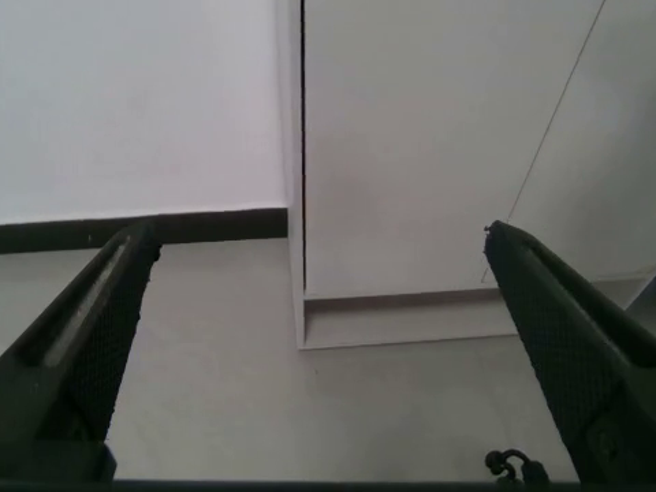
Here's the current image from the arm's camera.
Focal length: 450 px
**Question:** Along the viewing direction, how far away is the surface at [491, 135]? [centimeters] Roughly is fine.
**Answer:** approximately 44 cm

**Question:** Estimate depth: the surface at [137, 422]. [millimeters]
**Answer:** approximately 568 mm

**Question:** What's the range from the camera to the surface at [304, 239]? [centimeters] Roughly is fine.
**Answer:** approximately 50 cm

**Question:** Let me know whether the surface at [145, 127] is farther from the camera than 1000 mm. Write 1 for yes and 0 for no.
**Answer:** 0

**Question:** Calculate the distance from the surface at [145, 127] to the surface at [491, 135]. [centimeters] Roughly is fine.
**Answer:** approximately 47 cm

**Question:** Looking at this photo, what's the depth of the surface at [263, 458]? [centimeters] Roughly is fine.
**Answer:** approximately 55 cm

